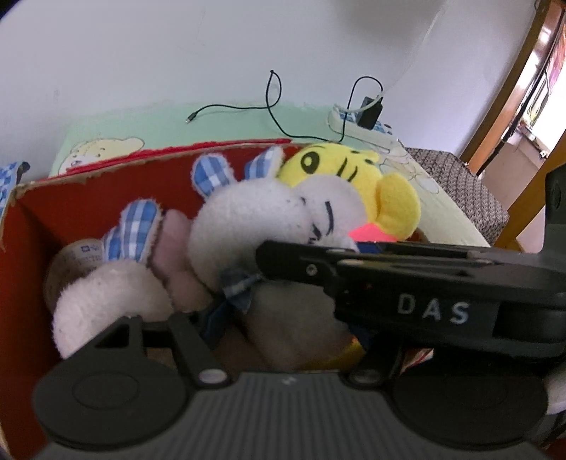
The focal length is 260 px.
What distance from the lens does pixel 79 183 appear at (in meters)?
0.14

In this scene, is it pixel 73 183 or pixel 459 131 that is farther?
pixel 459 131

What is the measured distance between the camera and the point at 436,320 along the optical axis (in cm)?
6.4

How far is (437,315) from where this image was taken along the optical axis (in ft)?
0.21

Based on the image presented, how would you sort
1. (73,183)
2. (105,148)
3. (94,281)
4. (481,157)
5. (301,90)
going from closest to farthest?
(94,281) → (73,183) → (105,148) → (301,90) → (481,157)

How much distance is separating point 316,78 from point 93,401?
694 millimetres

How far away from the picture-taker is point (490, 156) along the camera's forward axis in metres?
1.29

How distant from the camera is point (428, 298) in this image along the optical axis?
0.07 metres

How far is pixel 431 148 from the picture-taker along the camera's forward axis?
105.7 centimetres

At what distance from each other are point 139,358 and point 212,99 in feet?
1.88

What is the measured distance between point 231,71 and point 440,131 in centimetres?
94.0

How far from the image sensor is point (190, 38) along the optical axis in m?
0.37

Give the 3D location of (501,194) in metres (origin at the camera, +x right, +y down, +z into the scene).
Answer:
(1.946, -0.417, 1.904)

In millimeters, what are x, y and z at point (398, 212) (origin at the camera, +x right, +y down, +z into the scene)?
(70, -18, 167)

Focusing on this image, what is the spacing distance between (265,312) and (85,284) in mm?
100

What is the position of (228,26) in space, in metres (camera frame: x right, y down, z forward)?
(-0.127, -0.414, 0.385)

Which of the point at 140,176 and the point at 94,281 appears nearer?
the point at 94,281

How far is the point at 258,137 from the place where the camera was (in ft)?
1.51

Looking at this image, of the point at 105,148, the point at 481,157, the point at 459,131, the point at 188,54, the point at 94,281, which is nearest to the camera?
the point at 94,281

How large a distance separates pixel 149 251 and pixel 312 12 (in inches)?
22.71

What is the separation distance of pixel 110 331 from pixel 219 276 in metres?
0.07

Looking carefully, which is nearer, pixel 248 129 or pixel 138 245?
pixel 138 245

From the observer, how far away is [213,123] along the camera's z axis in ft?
1.50
